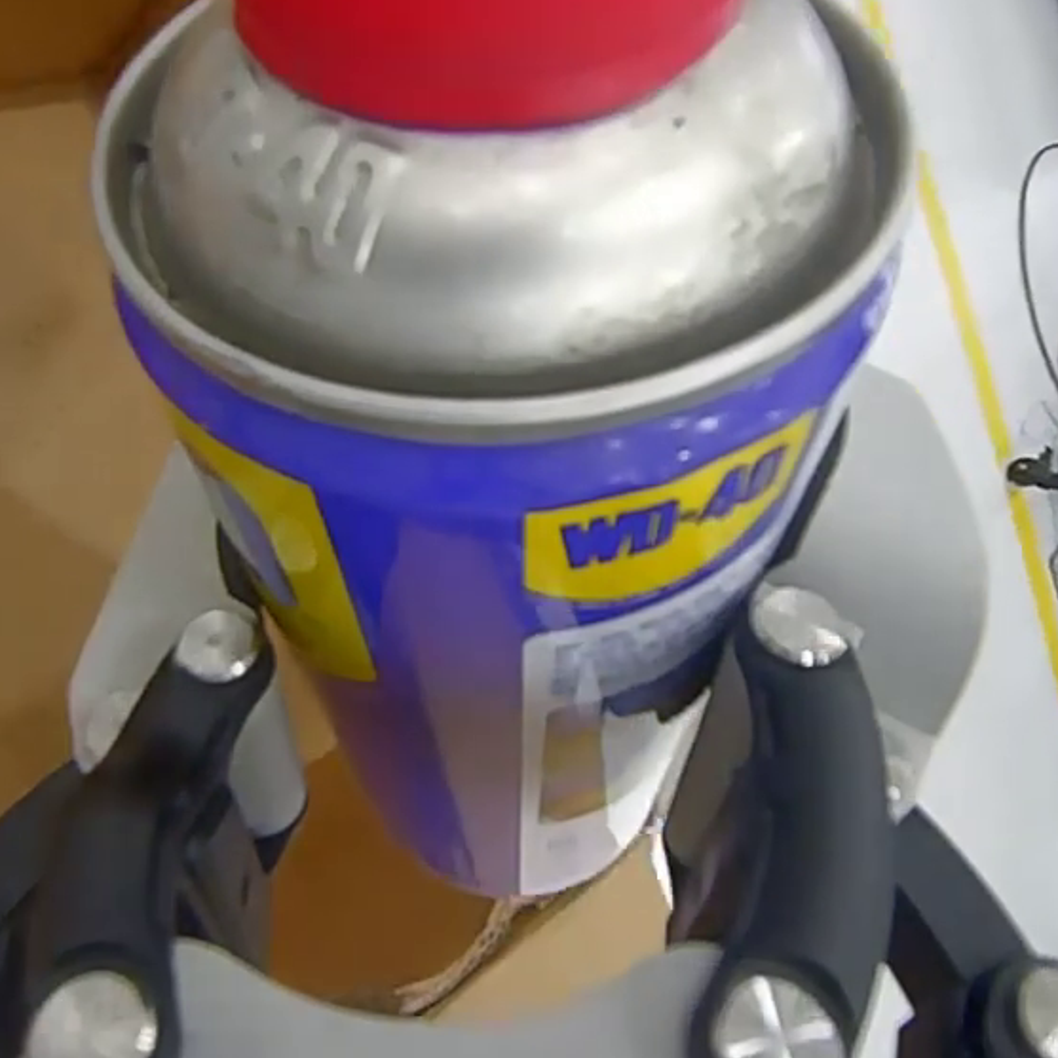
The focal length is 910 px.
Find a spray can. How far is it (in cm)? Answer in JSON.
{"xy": [500, 226], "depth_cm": 6.0}
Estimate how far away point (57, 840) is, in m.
0.08
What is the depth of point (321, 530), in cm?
7.2
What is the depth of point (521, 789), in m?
0.10
